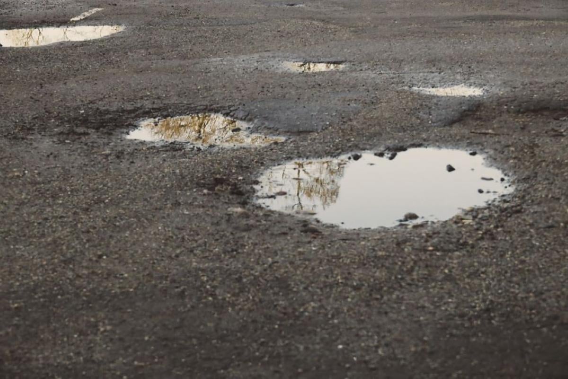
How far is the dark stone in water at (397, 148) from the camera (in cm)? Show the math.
Endpoints: (387, 149), (407, 148)
Actual size ≈ 19.3 cm
Size in the image = √((407 - 387)² + (149 - 148)²) = 20 px
Focal length ≈ 840 px
Depth = focal length × actual size / size in the image = 840 × 19.3 / 20 = 810.6 cm
